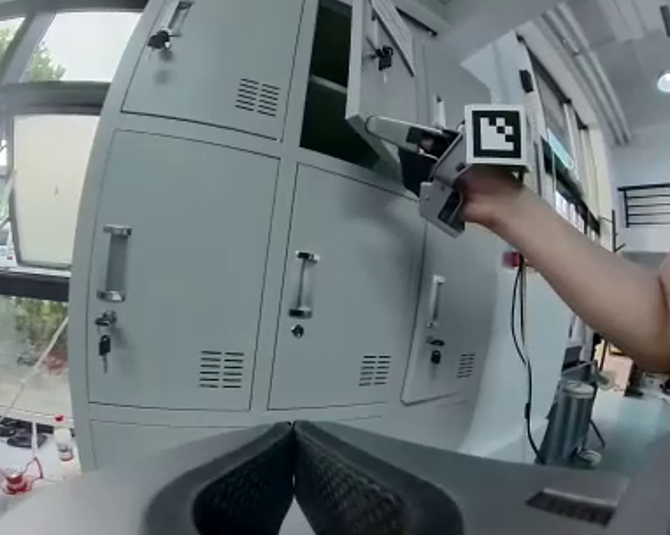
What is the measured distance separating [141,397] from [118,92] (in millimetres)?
482

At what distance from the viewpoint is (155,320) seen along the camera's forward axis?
1.044ft

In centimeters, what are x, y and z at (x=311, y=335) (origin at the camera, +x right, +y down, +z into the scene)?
(-3.8, 11.6, 43.6)

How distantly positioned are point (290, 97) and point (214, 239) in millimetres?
285

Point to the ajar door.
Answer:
(377, 37)

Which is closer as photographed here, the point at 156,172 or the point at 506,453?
the point at 156,172

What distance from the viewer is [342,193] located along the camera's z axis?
1.538ft

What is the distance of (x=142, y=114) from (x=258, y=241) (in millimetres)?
272

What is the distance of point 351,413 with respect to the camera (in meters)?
0.48

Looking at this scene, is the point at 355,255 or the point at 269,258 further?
the point at 355,255

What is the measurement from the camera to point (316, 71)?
1.836ft

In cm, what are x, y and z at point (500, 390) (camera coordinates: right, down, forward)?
(48.9, 33.6, 67.4)

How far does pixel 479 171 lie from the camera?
28.4 cm

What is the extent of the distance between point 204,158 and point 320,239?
22.4 centimetres

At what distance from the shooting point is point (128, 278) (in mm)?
302

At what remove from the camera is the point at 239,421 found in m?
0.37

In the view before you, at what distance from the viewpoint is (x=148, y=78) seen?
0.31 meters

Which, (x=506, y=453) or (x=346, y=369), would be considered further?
(x=506, y=453)
